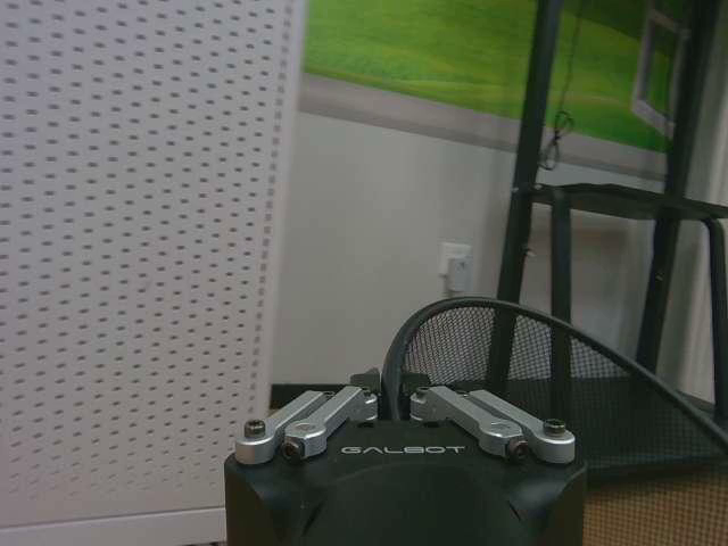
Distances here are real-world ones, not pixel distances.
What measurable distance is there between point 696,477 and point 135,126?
1192 millimetres

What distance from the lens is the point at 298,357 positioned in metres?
1.057

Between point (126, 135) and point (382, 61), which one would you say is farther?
point (382, 61)

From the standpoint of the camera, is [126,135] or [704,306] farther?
[704,306]

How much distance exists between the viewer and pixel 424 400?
194 mm

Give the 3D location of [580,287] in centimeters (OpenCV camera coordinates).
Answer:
(62.9, 2.5, 130.2)

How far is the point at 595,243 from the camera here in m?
1.299

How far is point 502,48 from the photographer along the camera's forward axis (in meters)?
1.129

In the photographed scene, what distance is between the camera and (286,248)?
1.016 m

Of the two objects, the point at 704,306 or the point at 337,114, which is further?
the point at 704,306

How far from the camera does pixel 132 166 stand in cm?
43.9

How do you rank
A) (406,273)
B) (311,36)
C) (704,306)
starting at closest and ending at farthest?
(311,36)
(406,273)
(704,306)

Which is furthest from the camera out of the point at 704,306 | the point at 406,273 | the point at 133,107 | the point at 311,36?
the point at 704,306

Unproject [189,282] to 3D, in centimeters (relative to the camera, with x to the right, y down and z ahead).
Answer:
(-18.4, 0.4, 46.9)

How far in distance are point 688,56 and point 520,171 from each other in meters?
0.648

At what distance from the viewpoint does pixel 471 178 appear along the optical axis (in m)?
1.145

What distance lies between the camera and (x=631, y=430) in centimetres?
93.9

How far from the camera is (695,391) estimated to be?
1.271 metres

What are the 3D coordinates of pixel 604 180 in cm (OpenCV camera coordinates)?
(68.8, -28.3, 128.1)

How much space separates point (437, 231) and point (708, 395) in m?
0.937

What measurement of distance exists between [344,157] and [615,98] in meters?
0.825

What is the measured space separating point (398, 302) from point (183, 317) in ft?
2.320

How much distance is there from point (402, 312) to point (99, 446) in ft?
2.511
